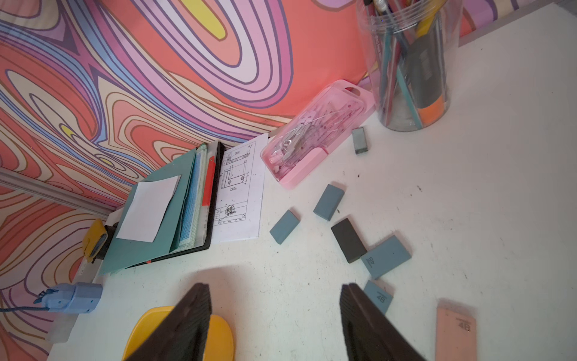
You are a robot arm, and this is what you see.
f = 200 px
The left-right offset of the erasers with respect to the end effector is 7 centimeters right.
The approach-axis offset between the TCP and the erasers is 18 centimeters.
